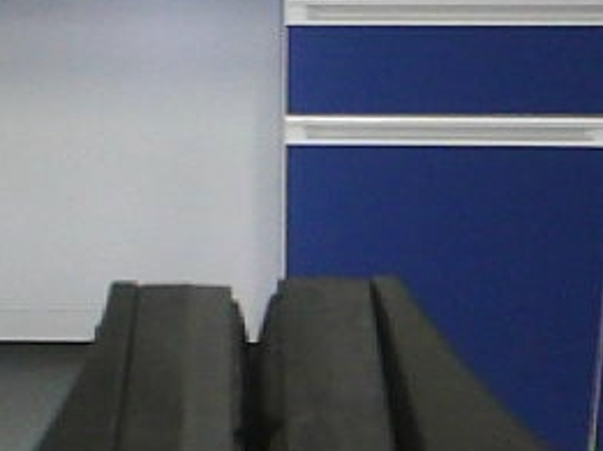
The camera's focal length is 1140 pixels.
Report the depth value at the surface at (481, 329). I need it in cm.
Looks like 144.7cm.

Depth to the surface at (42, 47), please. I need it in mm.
The surface at (42, 47) sits about 1652mm away.

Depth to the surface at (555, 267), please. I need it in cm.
Somewhere near 141.1cm.

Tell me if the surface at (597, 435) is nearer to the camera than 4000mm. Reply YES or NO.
YES

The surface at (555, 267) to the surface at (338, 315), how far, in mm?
Somewhere around 1339mm.

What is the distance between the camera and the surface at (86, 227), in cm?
About 177.9cm.

